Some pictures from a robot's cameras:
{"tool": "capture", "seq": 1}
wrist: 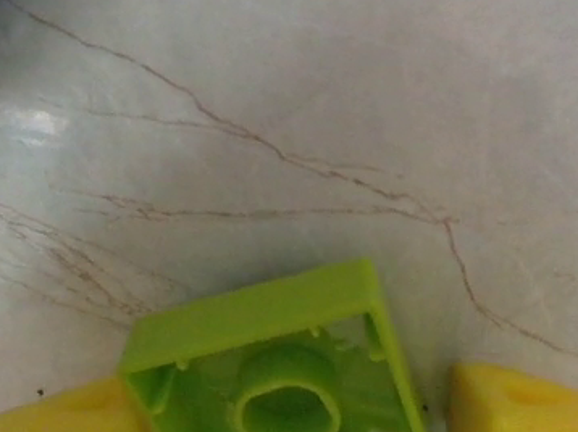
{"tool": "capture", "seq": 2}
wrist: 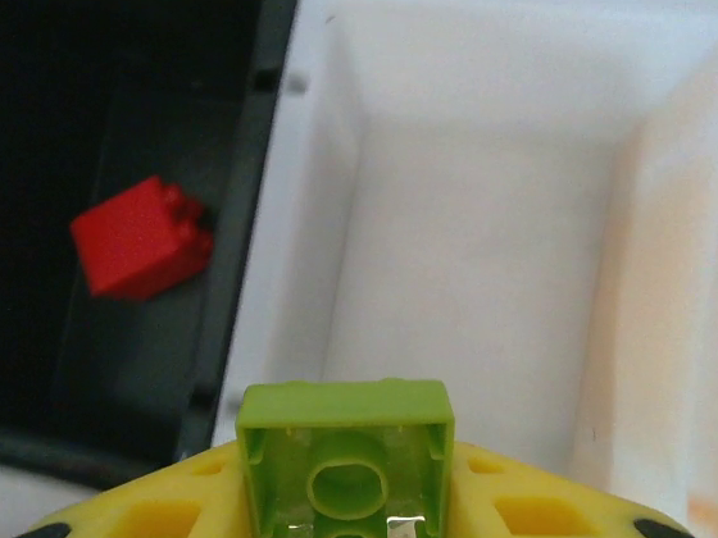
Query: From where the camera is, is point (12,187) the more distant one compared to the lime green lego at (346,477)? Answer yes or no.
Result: Yes
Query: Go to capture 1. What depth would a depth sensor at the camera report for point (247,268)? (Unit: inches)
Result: 3.3 inches
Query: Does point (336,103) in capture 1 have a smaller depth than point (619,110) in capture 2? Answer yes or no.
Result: Yes
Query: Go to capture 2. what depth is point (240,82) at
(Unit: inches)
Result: 7.9 inches
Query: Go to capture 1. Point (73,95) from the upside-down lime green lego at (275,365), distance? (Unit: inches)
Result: 1.6 inches
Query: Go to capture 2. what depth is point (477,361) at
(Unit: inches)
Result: 7.7 inches
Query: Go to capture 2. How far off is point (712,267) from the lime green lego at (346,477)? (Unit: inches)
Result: 4.0 inches
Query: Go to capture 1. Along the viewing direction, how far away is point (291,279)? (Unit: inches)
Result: 3.2 inches
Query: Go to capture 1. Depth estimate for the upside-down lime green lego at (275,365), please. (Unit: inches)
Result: 3.1 inches
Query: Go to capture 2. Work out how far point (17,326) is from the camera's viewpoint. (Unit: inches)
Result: 7.8 inches
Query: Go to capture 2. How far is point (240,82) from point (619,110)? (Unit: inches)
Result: 5.5 inches
